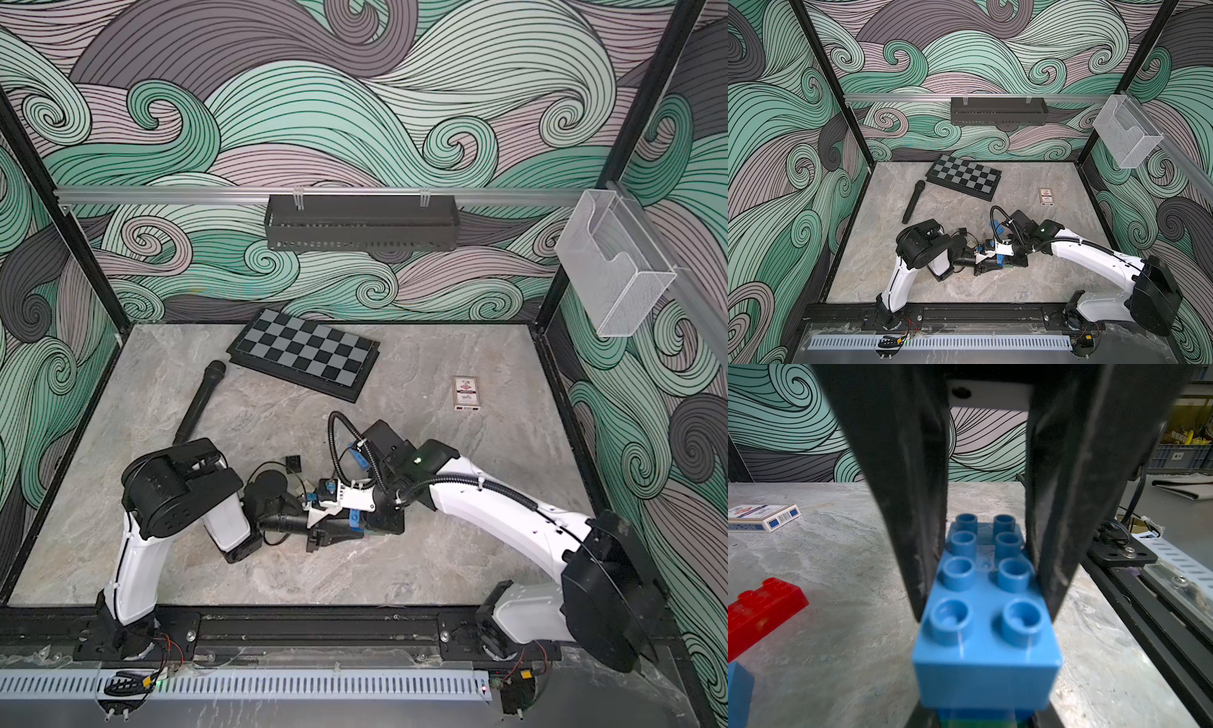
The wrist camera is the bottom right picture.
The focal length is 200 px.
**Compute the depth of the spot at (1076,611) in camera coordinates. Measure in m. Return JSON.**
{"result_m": 0.159}

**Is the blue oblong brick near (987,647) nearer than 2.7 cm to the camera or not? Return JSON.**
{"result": false}

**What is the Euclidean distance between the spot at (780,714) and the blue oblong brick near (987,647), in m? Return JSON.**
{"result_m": 0.143}

